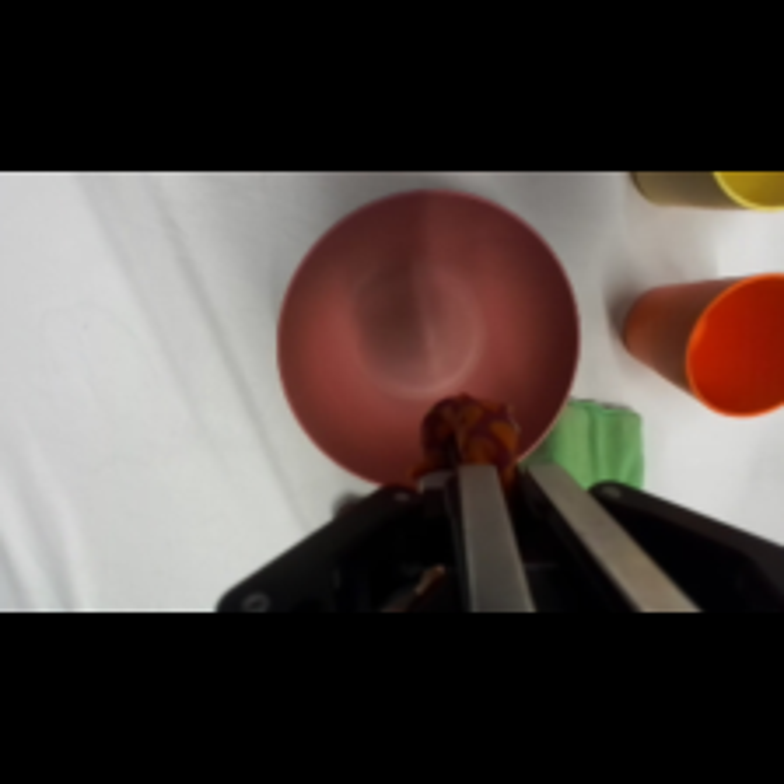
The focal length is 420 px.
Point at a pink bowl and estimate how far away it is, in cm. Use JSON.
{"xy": [411, 302], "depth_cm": 29.5}
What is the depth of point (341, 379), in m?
0.294
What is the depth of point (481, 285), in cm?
28.7
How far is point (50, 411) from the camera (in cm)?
31.0
